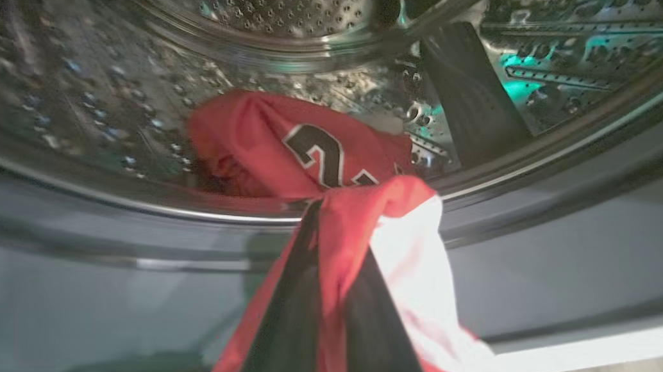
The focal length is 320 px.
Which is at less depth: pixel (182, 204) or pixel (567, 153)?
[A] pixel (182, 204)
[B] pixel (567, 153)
B
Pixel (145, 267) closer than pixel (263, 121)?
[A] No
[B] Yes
B
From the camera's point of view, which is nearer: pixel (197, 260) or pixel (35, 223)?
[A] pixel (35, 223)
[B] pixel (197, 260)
A
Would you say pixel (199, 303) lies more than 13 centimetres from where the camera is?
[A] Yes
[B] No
A
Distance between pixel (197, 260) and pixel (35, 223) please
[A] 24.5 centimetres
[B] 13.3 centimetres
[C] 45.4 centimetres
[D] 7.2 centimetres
D
